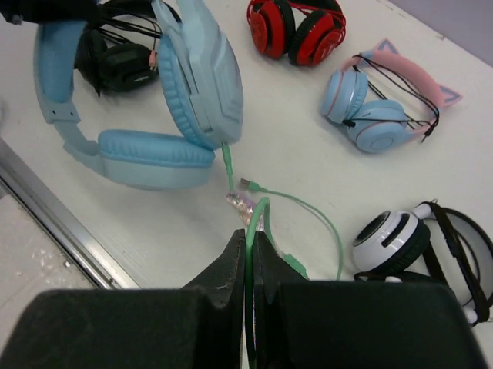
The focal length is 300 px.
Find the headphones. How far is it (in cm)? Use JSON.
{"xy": [309, 44], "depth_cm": 47.2}
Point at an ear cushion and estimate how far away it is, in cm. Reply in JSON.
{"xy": [122, 145], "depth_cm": 27.5}
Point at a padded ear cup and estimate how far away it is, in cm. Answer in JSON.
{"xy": [413, 249], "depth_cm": 34.1}
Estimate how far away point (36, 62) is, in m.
0.29
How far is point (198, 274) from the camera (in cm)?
8.9
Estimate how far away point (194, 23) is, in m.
0.25
